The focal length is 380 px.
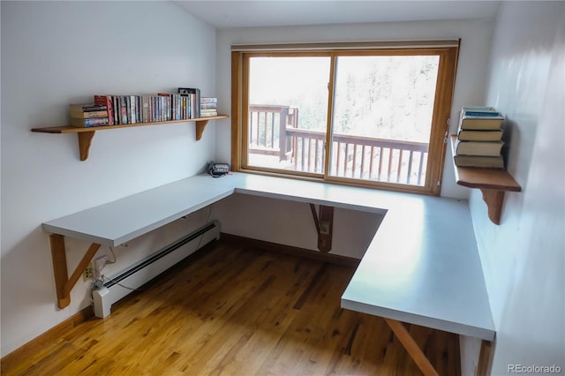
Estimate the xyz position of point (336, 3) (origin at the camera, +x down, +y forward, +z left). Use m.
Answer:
(-1.23, 2.52, -0.36)

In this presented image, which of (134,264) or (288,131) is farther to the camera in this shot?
(288,131)

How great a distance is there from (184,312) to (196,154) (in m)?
1.38

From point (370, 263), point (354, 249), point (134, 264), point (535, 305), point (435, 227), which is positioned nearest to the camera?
point (535, 305)

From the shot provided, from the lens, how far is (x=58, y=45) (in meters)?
2.03

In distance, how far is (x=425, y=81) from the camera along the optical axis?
2.83 m

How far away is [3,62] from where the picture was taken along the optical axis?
1.79 meters

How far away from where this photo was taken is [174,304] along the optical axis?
8.77 ft

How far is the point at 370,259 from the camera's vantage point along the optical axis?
71.9 inches

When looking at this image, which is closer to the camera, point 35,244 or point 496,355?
point 496,355

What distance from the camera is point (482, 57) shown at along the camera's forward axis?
258 centimetres

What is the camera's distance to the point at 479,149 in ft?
4.83

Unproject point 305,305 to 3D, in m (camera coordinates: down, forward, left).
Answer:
(0.85, 2.73, -0.16)

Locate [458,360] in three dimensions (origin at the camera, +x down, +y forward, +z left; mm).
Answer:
(1004, 2199, -1024)

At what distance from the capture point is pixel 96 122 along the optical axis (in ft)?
7.08

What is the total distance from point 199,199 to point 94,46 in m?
1.14

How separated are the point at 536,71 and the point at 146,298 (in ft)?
8.59

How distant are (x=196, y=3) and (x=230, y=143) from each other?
1207mm

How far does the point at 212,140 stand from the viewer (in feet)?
11.6

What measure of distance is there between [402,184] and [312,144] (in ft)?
2.72

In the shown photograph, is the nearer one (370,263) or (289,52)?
(370,263)

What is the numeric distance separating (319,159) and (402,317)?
2059 mm

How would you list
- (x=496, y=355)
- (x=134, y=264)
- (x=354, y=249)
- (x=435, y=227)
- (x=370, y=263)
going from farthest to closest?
(x=354, y=249)
(x=134, y=264)
(x=435, y=227)
(x=370, y=263)
(x=496, y=355)
